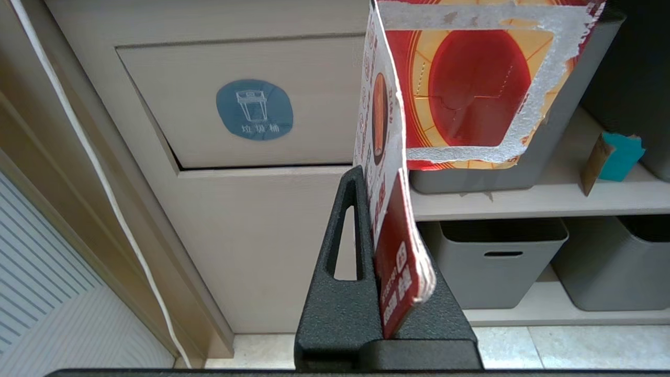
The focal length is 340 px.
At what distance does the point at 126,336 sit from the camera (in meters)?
0.64

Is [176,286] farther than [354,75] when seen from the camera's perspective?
Yes

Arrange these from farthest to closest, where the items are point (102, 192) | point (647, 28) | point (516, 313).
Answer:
point (516, 313), point (647, 28), point (102, 192)

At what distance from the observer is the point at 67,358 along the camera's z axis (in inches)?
20.01

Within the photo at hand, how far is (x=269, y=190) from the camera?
1.808 ft

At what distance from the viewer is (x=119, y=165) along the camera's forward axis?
482 mm

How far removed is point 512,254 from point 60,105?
797mm

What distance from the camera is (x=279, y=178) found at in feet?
1.75

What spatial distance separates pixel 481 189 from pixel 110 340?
715 millimetres

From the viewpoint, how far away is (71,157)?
1.484 feet

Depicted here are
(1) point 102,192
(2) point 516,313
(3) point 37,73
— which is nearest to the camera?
(3) point 37,73

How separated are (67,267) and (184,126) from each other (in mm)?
280

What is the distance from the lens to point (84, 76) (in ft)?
1.38

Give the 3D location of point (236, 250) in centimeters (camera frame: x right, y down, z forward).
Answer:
(-18.6, 11.5, 66.0)

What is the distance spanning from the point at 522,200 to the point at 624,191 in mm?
189

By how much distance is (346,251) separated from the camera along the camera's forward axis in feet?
2.16

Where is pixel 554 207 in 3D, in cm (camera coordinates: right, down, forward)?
(39.5, 3.1, 61.1)

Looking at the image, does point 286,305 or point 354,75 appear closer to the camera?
point 354,75

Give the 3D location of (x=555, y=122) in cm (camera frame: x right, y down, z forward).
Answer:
(34.3, -10.4, 52.9)

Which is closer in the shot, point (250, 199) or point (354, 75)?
point (354, 75)

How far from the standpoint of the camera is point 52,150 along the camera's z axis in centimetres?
44.2

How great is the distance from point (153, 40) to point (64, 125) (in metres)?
0.16

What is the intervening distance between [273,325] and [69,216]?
54.8 centimetres
